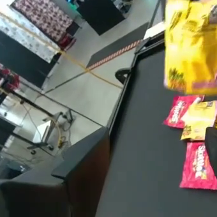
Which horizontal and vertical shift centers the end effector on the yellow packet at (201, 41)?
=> Right by 3.7 cm, up by 4.6 cm
